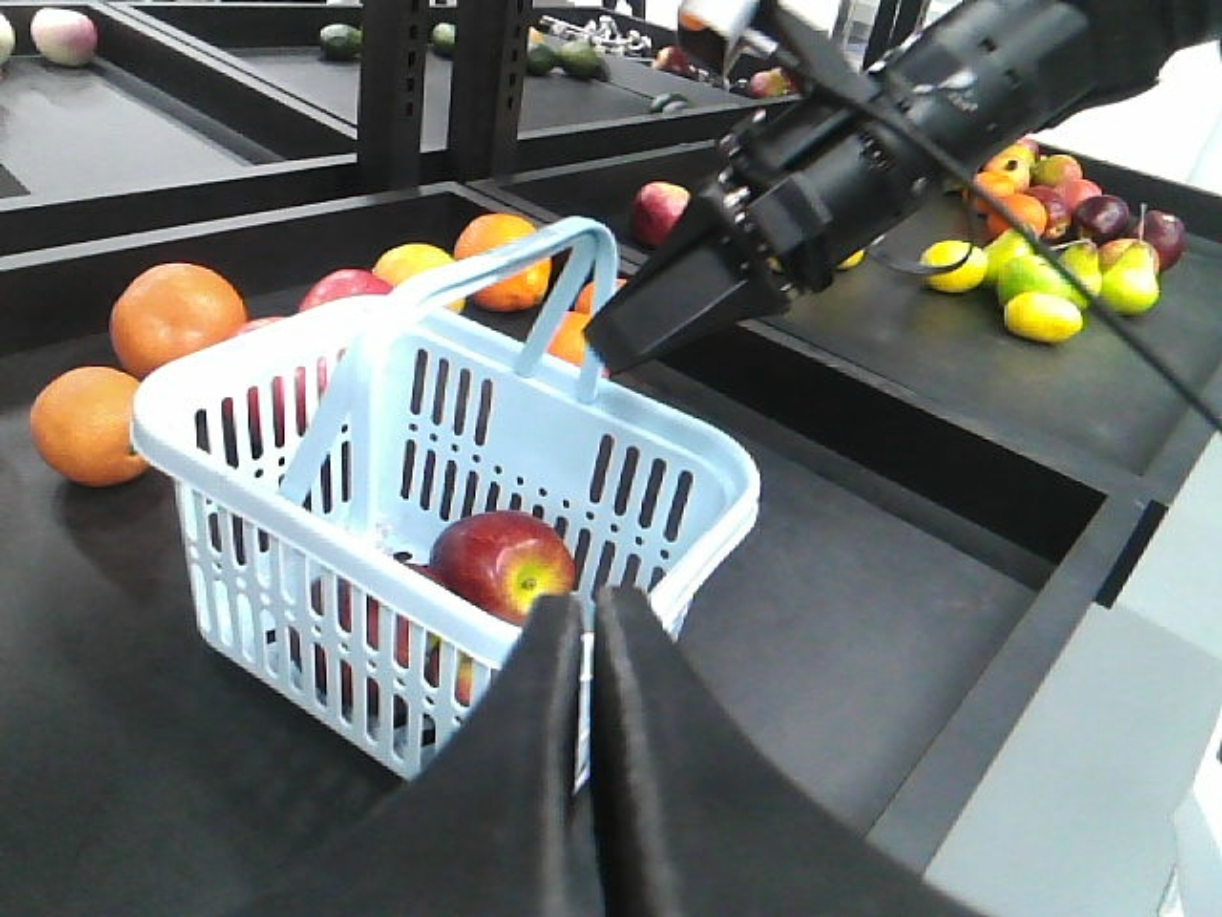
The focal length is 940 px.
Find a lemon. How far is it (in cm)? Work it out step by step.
Location: (944, 253)
Opposite edges: (925, 265), (988, 265)
Size in the image = 988 − 925 = 63 px
Actual size ≈ 7.6 cm
Depth = focal length × actual size / size in the image = 940 × 7.6 / 63 = 113.4 cm
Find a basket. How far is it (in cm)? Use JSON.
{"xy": [319, 440], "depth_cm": 36.8}
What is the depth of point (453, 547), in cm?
49.5
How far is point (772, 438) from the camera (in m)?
0.79
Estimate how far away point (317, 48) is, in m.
1.66
